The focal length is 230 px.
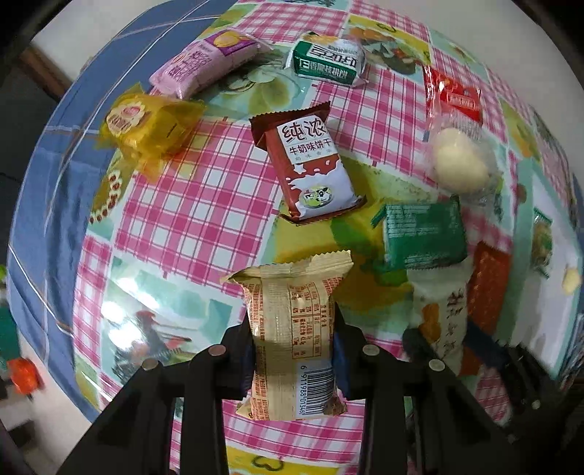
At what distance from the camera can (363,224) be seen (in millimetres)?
150

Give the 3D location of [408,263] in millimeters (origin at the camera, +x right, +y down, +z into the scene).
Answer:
(72, 8, 124)

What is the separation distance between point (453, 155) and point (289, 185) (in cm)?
12.4

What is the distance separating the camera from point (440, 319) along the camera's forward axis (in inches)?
4.96

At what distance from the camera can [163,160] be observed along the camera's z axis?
15.0cm

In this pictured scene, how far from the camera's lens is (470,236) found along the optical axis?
0.499 feet

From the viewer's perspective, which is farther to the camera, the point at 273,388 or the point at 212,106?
the point at 212,106

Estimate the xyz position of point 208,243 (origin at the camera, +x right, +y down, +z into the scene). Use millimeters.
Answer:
(-57, -5, 147)

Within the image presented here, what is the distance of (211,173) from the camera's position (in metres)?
0.15

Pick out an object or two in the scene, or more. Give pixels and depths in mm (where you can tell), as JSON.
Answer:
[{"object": "yellow pack", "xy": [146, 124], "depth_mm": 114}, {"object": "pink pack", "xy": [200, 65]}, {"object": "checkered tablecloth", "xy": [189, 215], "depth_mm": 148}, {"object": "green-white pack", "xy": [328, 60], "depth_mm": 133}, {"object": "brown milk biscuit pack", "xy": [310, 164], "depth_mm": 126}, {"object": "beige snack pack", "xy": [292, 329], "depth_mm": 91}]

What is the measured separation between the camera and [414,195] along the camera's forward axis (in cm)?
15.3

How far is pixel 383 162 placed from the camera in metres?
0.15

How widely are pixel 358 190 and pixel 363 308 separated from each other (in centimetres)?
8.4

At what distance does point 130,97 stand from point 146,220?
11.0 centimetres

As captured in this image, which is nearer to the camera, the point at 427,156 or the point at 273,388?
the point at 273,388

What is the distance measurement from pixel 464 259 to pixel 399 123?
12.5 cm

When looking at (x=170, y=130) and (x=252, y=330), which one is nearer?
(x=252, y=330)

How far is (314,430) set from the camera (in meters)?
0.13
